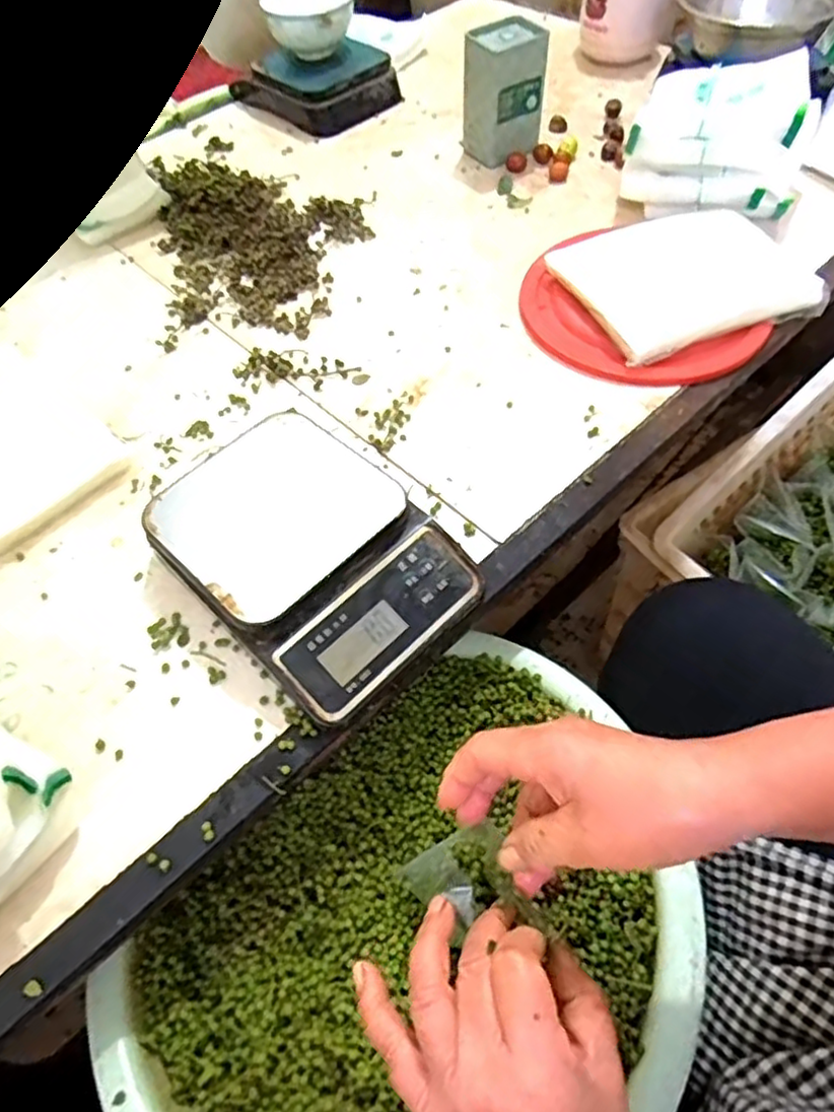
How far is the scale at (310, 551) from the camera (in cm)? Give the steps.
Edges: (215, 452), (412, 659)
True size ≈ 20.2 cm
Size in pixels = √((412 - 215)² + (659 - 452)²) = 286 px
Focal length ≈ 670 px
Depth = focal length · true size / size in pixels = 670 · 20.2 / 286 = 47.3 cm
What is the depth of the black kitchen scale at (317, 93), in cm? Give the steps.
Edges: (235, 100), (395, 75)
True size ≈ 22.2 cm
Size in pixels = √((395 - 235)² + (100 - 75)²) = 162 px
Depth = focal length · true size / size in pixels = 670 · 22.2 / 162 = 91.8 cm
